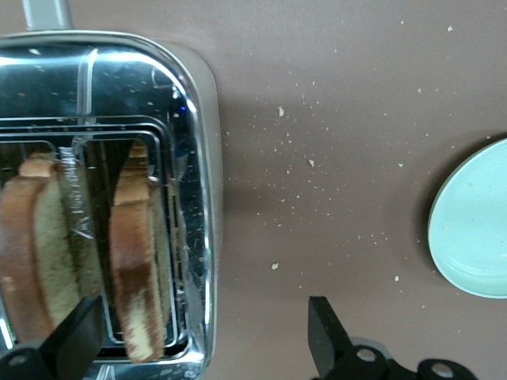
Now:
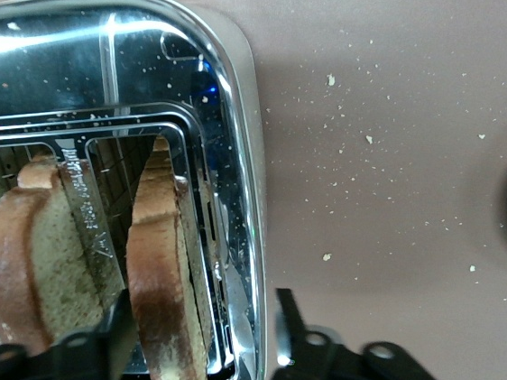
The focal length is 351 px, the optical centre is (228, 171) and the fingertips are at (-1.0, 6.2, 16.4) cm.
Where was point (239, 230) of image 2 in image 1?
[197, 217]
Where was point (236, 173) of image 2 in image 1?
[196, 172]
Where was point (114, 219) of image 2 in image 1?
[94, 208]
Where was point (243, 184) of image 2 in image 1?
[201, 181]
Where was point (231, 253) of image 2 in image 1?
[189, 237]
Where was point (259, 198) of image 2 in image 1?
[214, 196]
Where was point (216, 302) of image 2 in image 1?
[175, 282]
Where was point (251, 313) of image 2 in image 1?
[203, 292]
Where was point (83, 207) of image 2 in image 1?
[72, 195]
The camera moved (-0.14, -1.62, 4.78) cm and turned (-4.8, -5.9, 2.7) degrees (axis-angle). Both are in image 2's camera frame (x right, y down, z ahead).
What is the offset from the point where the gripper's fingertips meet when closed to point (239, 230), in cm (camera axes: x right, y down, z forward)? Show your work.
Same point in image 1: (197, 217)
Lens distortion: small
Corrected for the turn = (197, 217) rotated by (4.8, 5.9, -2.7) degrees = (235, 188)
Disparity in y = 188 - 230 = -42 px
Pixels from centre = 188 - 171 = 17 px
Depth = (focal length · move down - pixels from centre · move ahead) / disparity = (351 · (-1.62) - 17 · 4.78) / (-42) = (-568.62 - 81.26) / (-42) = -649.88 / (-42) = 15.5 cm
Right of the camera = (x - centre x) · depth / focal length = (239 - 228) · 15.5 / 351 = 0.5 cm
Down from the camera = (y - centre y) · depth / focal length = (230 - 171) · 15.5 / 351 = 2.6 cm
Offset = (right, down, depth) - fingertips = (0.5, 2.6, 15.5) - (-1.0, 6.2, 16.4) = (1.5, -3.6, -0.9) cm
Would closing now pinch that exact spot? no
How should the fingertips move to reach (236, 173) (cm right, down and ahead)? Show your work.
Same point in image 1: (196, 172)
Lens distortion: small
Corrected for the turn = (196, 172) rotated by (4.8, 5.9, -2.7) degrees = (232, 143)
Disparity in y = 143 - 173 = -30 px
Pixels from centre = 143 - 171 = -28 px
Depth = (focal length · move down - pixels from centre · move ahead) / disparity = (351 · (-1.62) - (-28) · 4.78) / (-30) = (-568.62 - (-133.84)) / (-30) = -434.78 / (-30) = 14.5 cm
Right of the camera = (x - centre x) · depth / focal length = (236 - 228) · 14.5 / 351 = 0.3 cm
Down from the camera = (y - centre y) · depth / focal length = (173 - 171) · 14.5 / 351 = 0.1 cm
Offset = (right, down, depth) - fingertips = (0.3, 0.1, 14.5) - (-1.0, 6.2, 16.4) = (1.3, -6.1, -1.9) cm
Would closing now pinch that exact spot? no
